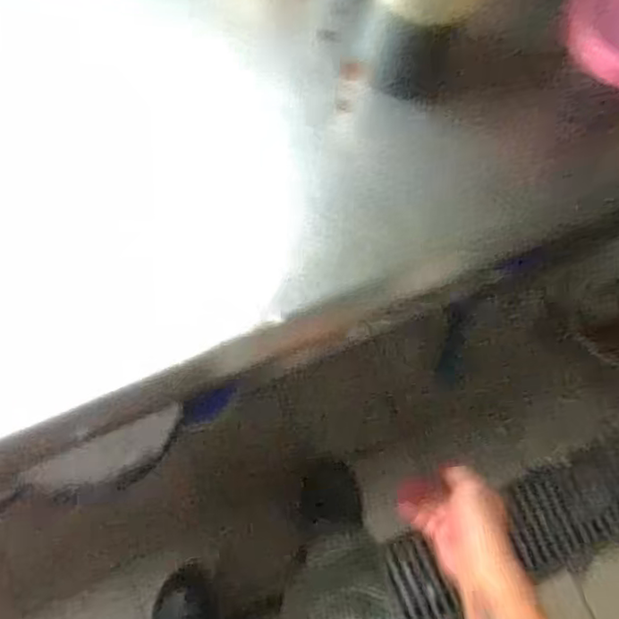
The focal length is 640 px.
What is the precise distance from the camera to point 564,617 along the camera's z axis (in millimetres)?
1361

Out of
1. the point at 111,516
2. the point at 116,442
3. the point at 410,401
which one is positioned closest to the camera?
the point at 116,442

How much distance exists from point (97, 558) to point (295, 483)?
0.435m

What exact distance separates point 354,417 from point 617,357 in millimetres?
559

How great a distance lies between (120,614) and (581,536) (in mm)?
982

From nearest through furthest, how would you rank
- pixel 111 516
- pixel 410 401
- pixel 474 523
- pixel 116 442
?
pixel 474 523 < pixel 116 442 < pixel 111 516 < pixel 410 401

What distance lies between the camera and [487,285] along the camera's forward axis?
1357 mm

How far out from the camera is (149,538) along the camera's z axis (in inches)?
49.45

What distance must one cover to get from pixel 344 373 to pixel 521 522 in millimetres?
501

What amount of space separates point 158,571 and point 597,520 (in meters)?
0.927

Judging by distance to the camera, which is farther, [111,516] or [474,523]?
[111,516]

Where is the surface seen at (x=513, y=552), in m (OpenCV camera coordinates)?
(0.177, 0.212, 0.553)

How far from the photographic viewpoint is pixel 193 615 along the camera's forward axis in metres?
1.200

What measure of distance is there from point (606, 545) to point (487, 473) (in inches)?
10.99

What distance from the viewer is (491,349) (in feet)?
4.571

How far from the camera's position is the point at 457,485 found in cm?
62.1

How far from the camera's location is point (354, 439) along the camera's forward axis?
1.409 metres

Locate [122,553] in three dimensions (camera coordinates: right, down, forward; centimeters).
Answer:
(-37.9, 49.7, 126.6)

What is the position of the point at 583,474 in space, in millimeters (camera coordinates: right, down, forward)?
(595, 361, 1396)

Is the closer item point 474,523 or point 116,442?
point 474,523

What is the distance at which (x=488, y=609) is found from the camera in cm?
51.7

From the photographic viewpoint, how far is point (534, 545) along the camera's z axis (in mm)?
1386
